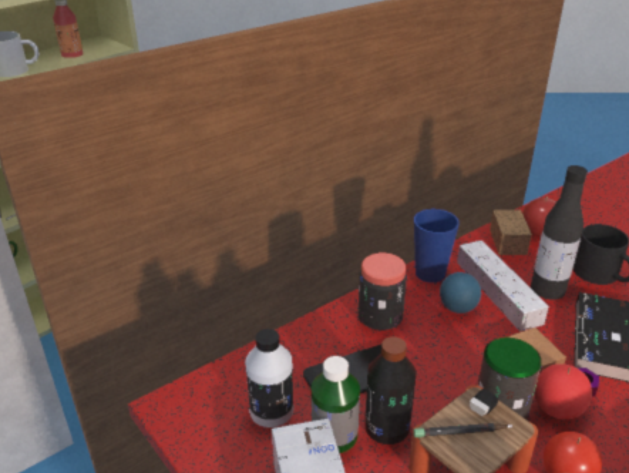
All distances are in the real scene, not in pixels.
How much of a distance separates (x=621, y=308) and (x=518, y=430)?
37.3cm

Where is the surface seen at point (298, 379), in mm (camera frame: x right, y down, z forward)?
(-23, 207, 975)

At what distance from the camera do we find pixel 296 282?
1.496 m

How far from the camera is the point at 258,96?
1.208 meters

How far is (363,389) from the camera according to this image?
0.947m

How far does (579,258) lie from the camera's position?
1157 mm

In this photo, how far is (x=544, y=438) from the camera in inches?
34.66

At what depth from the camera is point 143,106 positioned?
1.082 meters

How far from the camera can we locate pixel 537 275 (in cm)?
111.5

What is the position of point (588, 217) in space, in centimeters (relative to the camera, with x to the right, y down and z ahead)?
(55.0, -3.9, 133.2)

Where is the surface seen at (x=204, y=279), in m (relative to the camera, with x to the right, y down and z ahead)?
(-0.214, 0.085, 1.325)

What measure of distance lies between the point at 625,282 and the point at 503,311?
0.228 meters

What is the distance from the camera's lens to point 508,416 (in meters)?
0.823

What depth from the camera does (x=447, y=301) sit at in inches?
41.91
